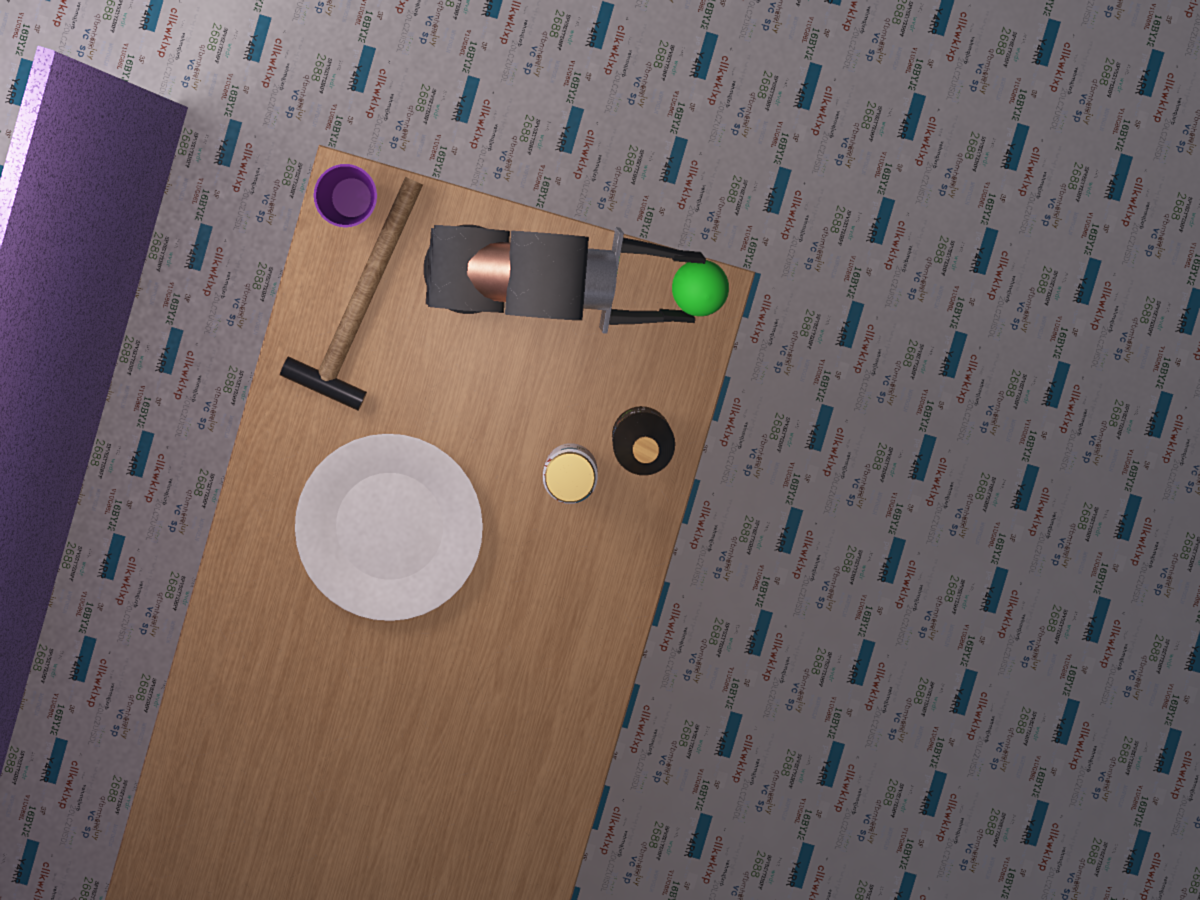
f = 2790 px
The distance from the camera to point <172, 82> exceeds that to the hammer seen at <356, 309> by 0.62m.
The jar seen at <570, 473> and the plate seen at <388, 527> sit about 0.28m from each other.
From the look of it, the jar seen at <570, 473> is 3.43m from the camera.
The camera sees the cup seen at <345, 195> at a depth of 3.55m.
Of point <832, 569> and point <349, 574>, the lower depth value goes to point <349, 574>.
distance from point <832, 569> to the cup seen at <345, 195> is roughly 1.06m
The distance separating the hammer seen at <356, 309> and point <172, 82> is roughly 0.79m.
In this image, the depth of the plate seen at <388, 527> is roughly 3.57m.
